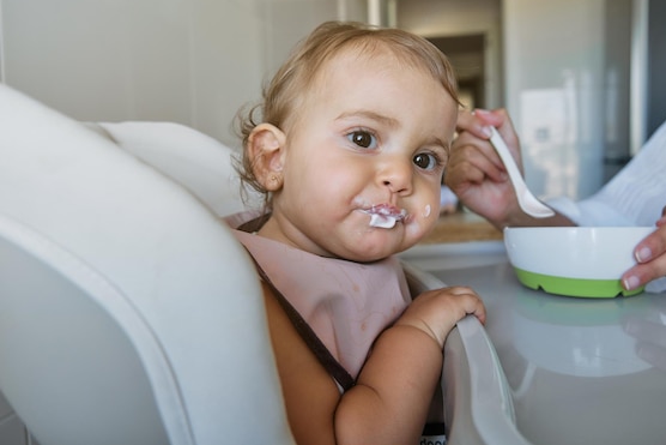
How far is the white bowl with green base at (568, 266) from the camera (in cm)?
54.4
